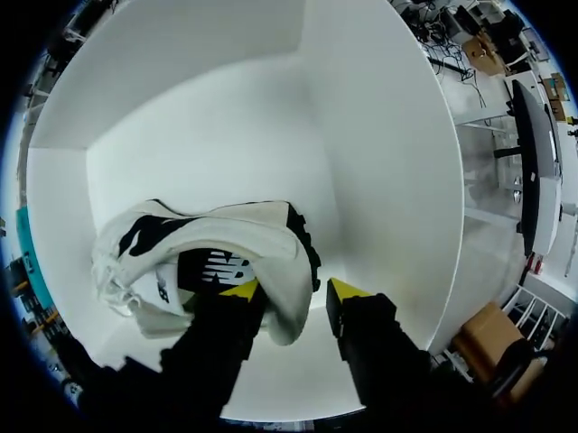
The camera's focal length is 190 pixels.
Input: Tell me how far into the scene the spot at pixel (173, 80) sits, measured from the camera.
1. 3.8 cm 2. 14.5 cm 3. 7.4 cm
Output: 2
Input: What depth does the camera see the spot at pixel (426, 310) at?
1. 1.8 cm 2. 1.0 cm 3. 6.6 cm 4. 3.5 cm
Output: 3
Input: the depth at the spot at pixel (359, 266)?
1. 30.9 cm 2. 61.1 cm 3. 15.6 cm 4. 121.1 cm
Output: 3
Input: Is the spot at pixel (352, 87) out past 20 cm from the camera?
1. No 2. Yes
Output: 1
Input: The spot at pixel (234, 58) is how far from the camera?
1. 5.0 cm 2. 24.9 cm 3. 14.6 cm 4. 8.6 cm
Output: 3
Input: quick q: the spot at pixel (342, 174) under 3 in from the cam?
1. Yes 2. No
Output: 2
